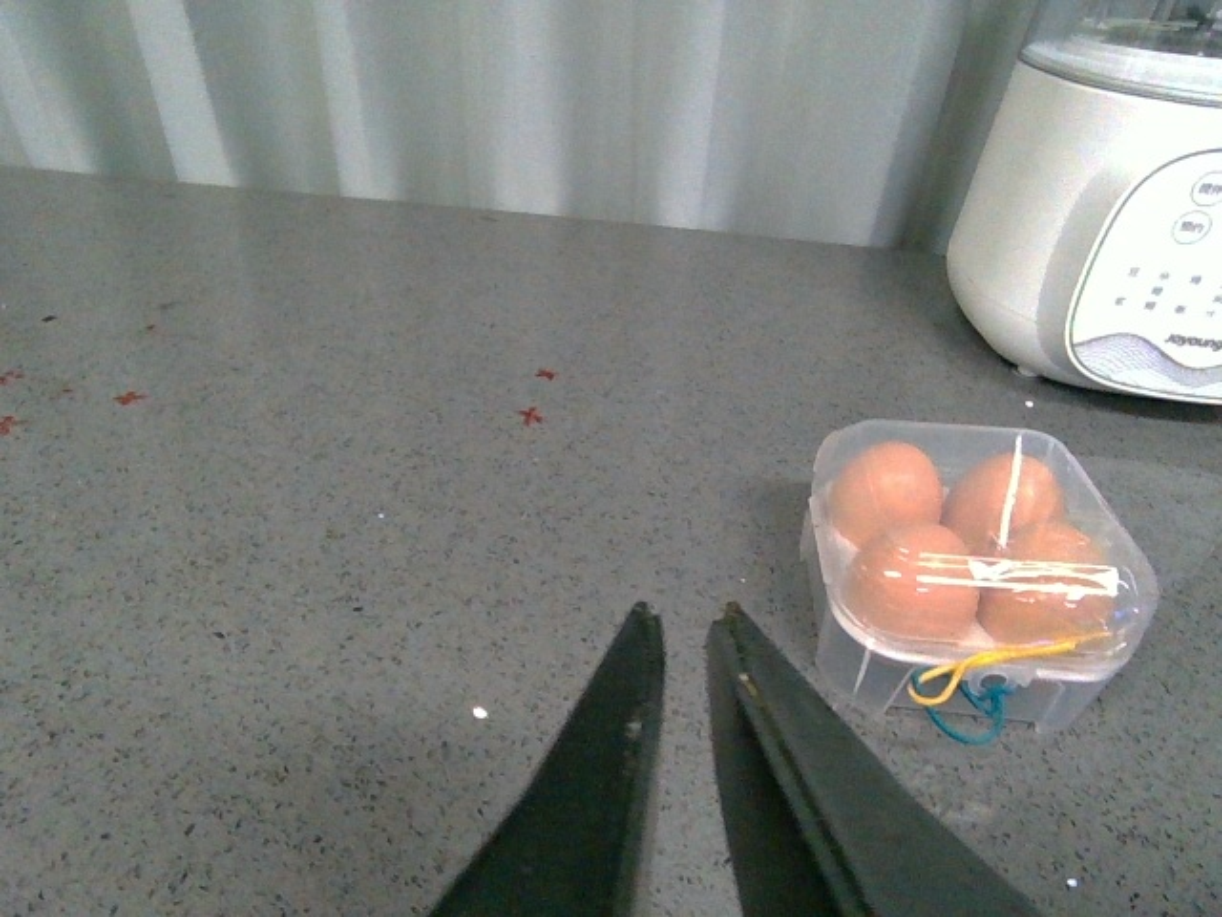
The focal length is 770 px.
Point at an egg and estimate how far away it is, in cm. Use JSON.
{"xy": [888, 488], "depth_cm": 27.9}
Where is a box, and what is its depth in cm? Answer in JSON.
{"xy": [969, 545], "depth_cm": 26.1}
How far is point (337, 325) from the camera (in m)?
0.482
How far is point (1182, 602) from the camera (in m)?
0.322
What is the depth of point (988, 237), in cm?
47.4
